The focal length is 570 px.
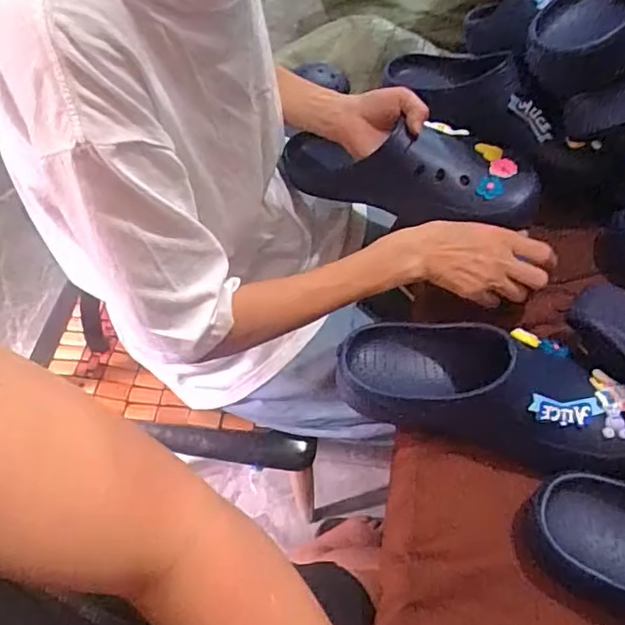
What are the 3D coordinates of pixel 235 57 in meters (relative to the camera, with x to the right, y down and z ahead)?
(-0.068, -0.227, 0.506)

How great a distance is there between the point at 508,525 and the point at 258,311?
0.279m

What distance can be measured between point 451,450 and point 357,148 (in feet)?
1.096

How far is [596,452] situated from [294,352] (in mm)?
337

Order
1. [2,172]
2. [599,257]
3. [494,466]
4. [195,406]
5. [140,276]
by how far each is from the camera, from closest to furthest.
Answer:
[140,276]
[494,466]
[599,257]
[195,406]
[2,172]

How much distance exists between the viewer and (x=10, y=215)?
65.63 inches

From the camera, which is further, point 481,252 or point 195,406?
point 195,406

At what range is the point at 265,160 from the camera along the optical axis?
1.999ft

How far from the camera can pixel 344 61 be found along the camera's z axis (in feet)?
4.608

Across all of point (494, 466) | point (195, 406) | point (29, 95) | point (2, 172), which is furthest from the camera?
point (2, 172)

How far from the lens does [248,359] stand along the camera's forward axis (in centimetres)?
67.4

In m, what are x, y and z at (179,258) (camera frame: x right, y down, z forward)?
(-0.107, -0.043, 0.455)

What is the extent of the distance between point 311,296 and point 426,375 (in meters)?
0.129

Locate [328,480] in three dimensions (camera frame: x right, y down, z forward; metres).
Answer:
(0.031, 0.338, 1.141)

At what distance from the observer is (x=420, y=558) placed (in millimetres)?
462

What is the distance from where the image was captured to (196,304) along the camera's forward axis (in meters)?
0.478

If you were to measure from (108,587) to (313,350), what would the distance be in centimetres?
43.0

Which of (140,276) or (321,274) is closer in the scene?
(140,276)

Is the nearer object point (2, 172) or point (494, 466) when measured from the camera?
point (494, 466)

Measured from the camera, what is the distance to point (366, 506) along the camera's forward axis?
110.6 centimetres

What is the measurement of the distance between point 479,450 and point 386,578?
0.133 meters

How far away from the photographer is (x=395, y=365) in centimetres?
53.1

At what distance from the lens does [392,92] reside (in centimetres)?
58.9
